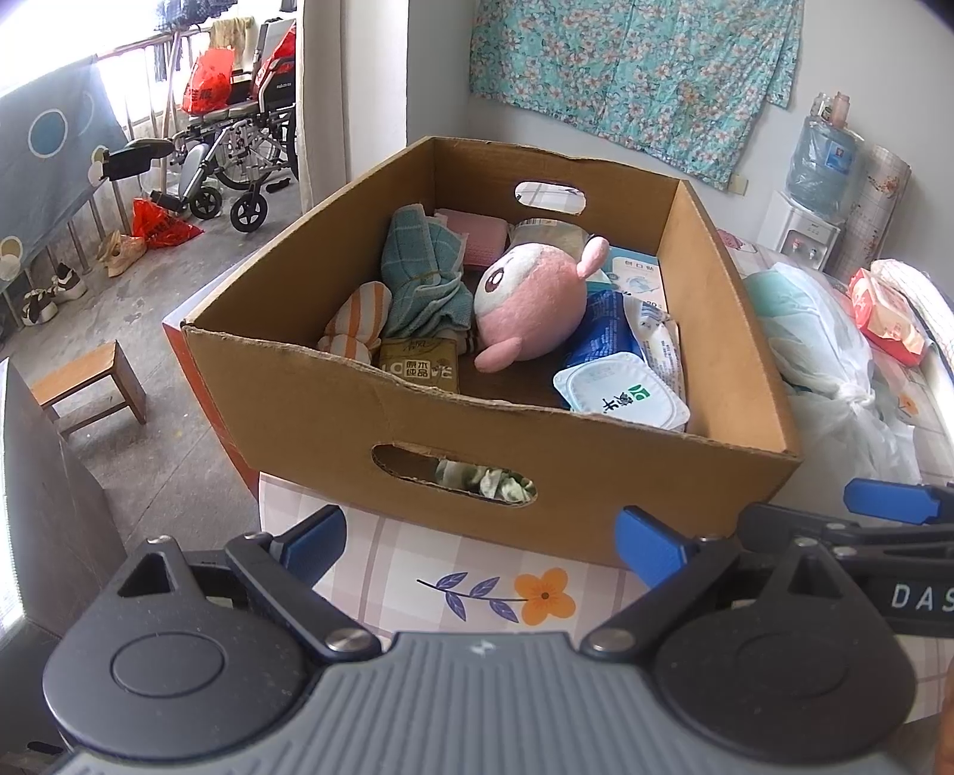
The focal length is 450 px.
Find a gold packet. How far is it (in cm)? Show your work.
Pixel: (418, 367)
Endpoints: (380, 348), (458, 368)
Size in pixels = sqrt((458 - 380)^2 + (368 - 348)^2) = 81 px
Real size: about 5.3 cm
Depth = focal length * real size / size in pixels = 450 * 5.3 / 81 = 29.4 cm
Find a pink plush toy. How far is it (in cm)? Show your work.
Pixel: (531, 304)
Endpoints: (473, 309), (585, 304)
Size in pixels = sqrt((585 - 473)^2 + (309 - 304)^2) = 112 px
Real size: about 7.5 cm
Depth = focal length * real size / size in pixels = 450 * 7.5 / 112 = 30.1 cm
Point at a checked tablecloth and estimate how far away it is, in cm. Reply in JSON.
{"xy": [382, 555], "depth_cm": 23.5}
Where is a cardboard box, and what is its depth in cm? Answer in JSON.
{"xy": [358, 418], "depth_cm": 18.4}
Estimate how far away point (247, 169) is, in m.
1.584
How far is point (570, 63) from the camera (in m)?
1.429
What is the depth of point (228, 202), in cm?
168.9
